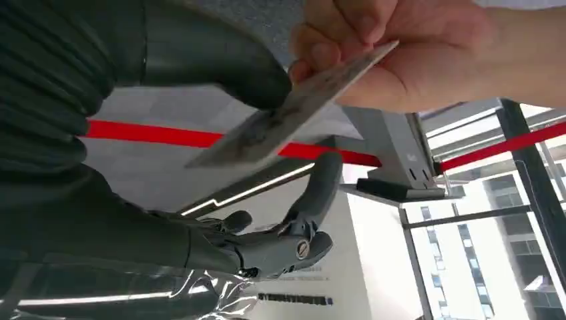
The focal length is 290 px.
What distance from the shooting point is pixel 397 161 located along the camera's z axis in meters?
1.097

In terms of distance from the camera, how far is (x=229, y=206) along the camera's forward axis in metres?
4.782

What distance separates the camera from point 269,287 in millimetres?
3753
